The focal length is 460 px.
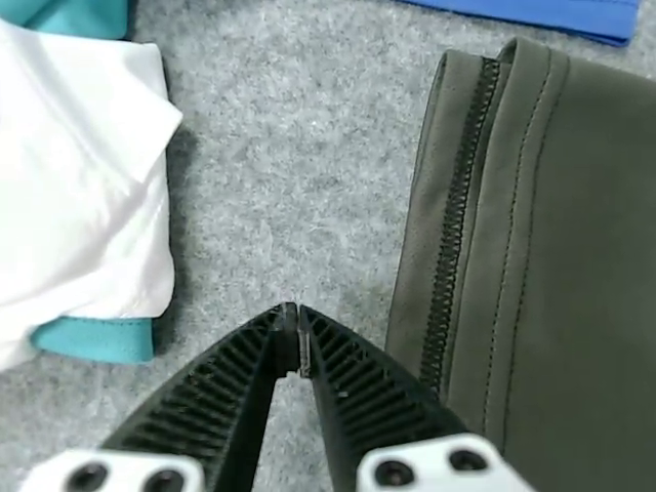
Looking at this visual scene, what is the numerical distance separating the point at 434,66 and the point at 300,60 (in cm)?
4.7

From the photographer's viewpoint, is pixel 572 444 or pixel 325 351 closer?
pixel 325 351

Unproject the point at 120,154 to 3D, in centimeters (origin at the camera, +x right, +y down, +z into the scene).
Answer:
(-5.9, -2.6, 14.1)

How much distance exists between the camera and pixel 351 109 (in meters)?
0.162

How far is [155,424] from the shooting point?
0.279 ft

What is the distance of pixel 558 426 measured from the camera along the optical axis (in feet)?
0.468

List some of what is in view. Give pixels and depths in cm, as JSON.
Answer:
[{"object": "white shirt", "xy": [72, 173], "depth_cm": 13.0}]

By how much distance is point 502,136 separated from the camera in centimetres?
14.8

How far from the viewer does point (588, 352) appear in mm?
145

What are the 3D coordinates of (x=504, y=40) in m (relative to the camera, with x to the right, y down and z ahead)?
(0.066, -0.070, 0.165)

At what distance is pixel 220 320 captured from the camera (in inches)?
6.14

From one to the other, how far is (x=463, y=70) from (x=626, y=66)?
6.2 centimetres

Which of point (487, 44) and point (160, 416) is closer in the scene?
point (160, 416)

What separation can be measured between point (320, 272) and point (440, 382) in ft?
0.168

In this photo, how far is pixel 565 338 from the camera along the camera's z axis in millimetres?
146

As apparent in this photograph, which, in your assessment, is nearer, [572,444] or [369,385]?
[369,385]

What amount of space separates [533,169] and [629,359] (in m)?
0.065

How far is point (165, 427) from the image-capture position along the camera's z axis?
0.276 feet
